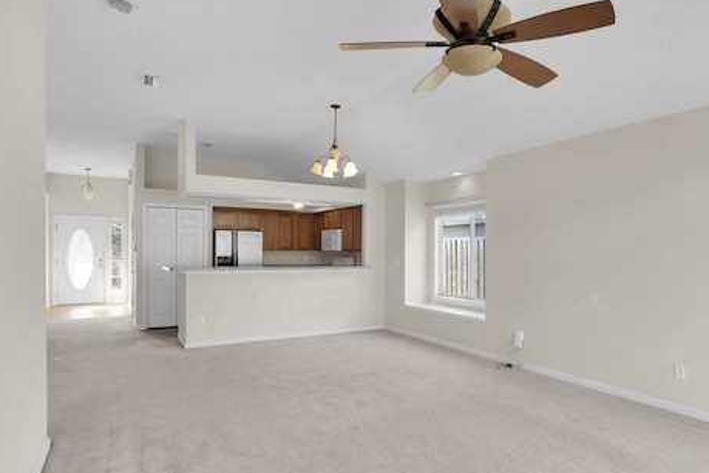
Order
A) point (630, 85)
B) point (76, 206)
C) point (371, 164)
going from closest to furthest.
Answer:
1. point (630, 85)
2. point (371, 164)
3. point (76, 206)

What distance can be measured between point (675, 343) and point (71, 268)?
1102 cm

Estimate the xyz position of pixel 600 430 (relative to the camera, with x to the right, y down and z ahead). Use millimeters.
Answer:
(1779, 1404, 3026)

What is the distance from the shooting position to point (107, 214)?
34.3 feet

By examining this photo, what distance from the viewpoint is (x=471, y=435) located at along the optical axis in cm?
303

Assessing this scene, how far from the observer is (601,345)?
12.8 ft

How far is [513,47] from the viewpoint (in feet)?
10.3

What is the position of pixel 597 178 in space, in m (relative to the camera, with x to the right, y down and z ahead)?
(2.27, -0.54, 4.02)

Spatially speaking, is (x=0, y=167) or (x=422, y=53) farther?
(x=422, y=53)

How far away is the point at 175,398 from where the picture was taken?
400 cm

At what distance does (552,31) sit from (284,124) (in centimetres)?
417

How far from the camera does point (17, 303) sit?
2.29 metres

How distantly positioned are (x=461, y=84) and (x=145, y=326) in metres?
6.23

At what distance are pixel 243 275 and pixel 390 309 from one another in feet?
7.71

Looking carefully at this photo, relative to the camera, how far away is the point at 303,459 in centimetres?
275

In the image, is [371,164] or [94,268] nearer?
[371,164]

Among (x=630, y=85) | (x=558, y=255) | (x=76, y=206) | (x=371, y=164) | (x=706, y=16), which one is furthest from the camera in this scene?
(x=76, y=206)

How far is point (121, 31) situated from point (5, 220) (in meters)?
2.03

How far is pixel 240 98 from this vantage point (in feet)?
16.0

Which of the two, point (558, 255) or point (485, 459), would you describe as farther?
point (558, 255)

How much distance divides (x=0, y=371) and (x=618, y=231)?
13.9ft

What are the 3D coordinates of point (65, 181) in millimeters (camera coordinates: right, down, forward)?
(-5967, -1111, 10160)

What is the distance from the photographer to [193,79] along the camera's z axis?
4.42m
